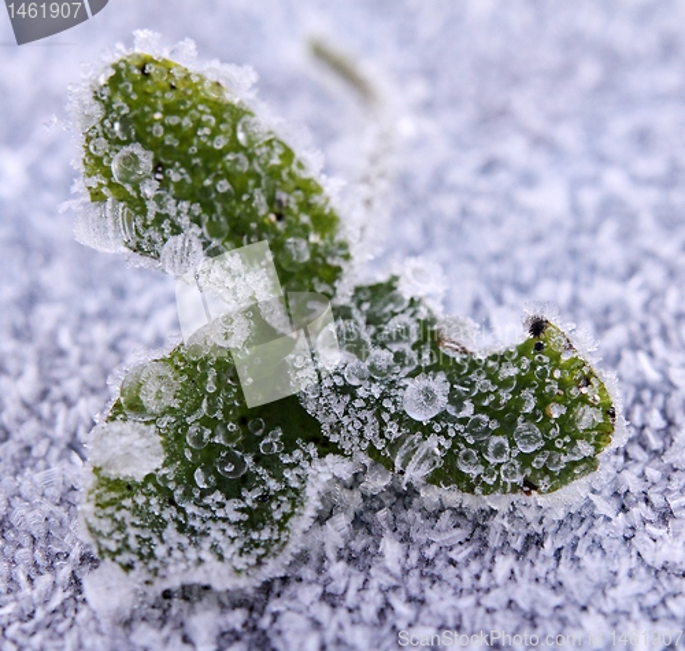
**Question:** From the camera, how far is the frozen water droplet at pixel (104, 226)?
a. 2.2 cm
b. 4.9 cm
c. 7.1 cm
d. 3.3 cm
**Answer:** d

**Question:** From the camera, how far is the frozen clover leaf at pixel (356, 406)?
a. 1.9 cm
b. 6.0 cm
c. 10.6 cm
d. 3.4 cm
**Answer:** d

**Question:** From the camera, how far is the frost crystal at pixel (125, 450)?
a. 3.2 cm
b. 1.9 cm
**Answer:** a

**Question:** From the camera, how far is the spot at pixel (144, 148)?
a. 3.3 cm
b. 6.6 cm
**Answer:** a

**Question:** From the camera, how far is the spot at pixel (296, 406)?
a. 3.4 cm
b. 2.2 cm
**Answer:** a

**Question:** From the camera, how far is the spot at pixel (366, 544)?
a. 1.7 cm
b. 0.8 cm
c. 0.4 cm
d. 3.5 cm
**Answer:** d

